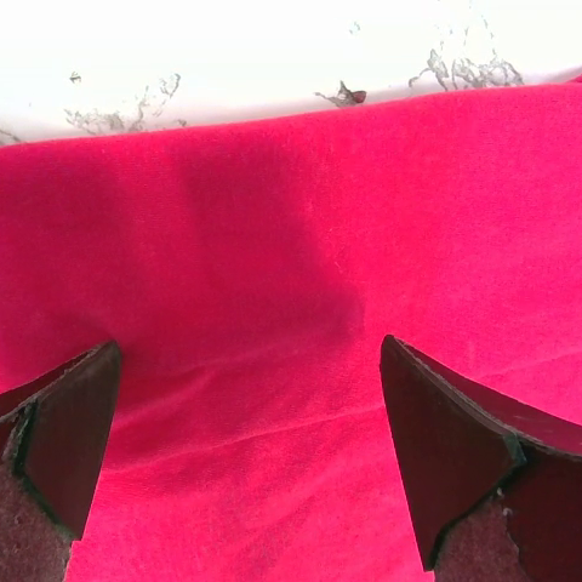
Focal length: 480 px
Q1. The red cloth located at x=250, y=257: how far in front of the fingers, along the direction the hand points? Tell me briefly.
A1. Estimated 0.02 meters.

